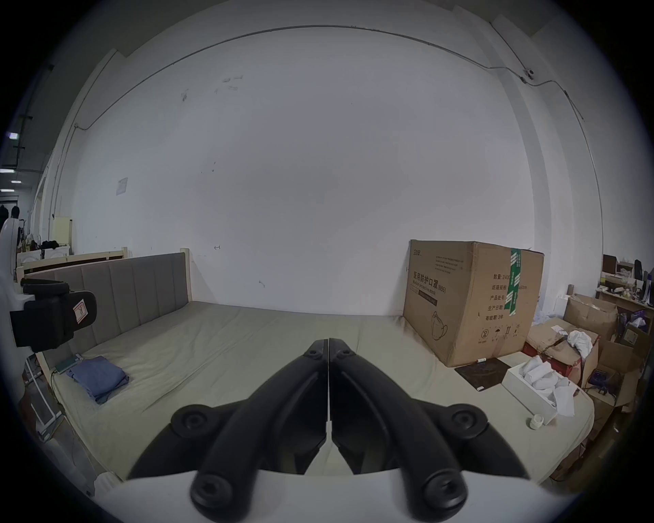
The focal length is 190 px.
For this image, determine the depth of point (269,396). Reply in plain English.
The scene depth at point (269,396) is 0.055 metres.
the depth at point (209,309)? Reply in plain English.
The scene depth at point (209,309) is 1.060 metres.
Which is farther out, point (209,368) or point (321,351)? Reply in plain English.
Of point (209,368) and point (321,351), the one sitting further away is point (209,368).
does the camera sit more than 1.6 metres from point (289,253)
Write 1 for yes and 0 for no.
0
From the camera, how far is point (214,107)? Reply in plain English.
Point (214,107) is at a depth of 1.057 metres.
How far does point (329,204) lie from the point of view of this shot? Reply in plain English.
Along the camera's viewing axis, point (329,204) is 1.134 metres out.
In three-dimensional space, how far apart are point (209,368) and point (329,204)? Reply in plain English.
Straight-line distance, point (209,368) to point (329,204): 1.032 metres.
